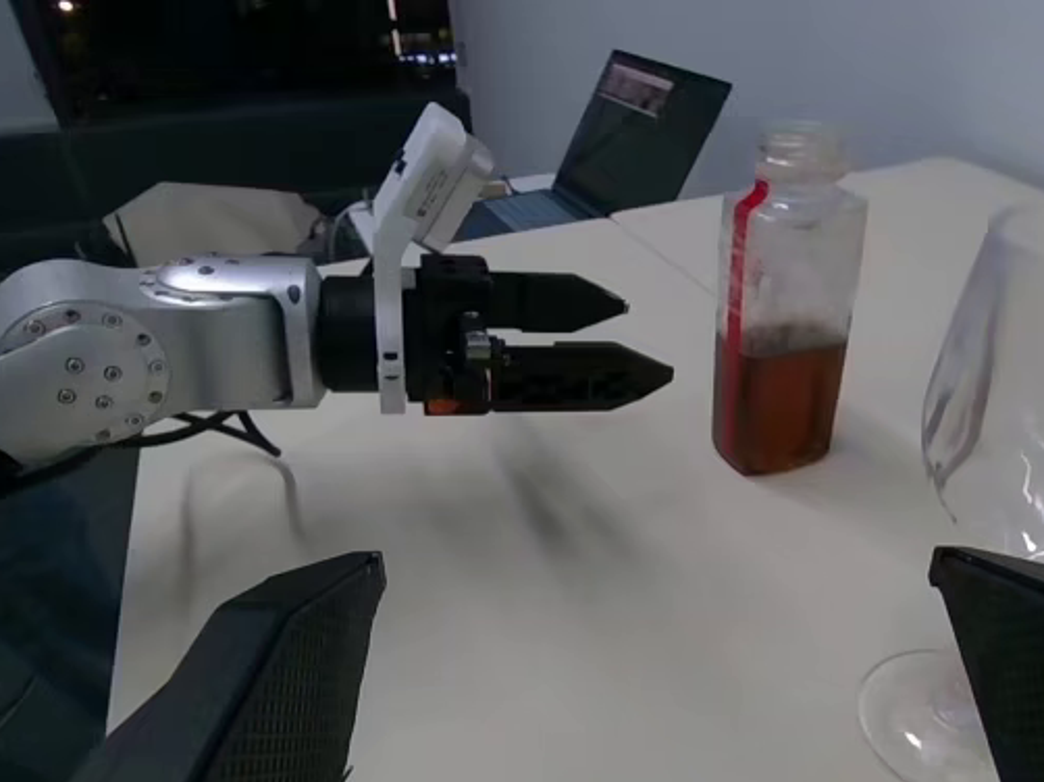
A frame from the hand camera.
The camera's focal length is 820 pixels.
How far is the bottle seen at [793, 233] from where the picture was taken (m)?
It's 0.326 metres away.
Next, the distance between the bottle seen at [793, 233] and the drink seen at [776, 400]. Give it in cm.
It's about 7.6 centimetres.
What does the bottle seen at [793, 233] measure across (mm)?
58 millimetres, roughly.
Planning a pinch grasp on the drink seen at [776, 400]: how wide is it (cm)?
About 5.7 centimetres across.
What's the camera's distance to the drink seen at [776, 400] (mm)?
Approximately 372 millimetres.
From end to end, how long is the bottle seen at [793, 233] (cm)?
It comes to about 15.3 centimetres.
